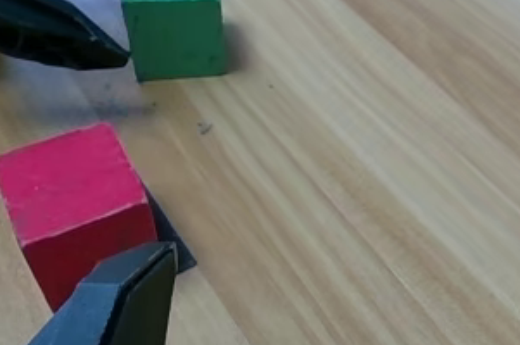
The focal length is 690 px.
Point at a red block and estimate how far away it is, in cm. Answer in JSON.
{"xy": [73, 192], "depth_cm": 21.1}
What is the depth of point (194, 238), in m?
0.25
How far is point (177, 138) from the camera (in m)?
0.28
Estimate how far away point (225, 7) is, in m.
0.34
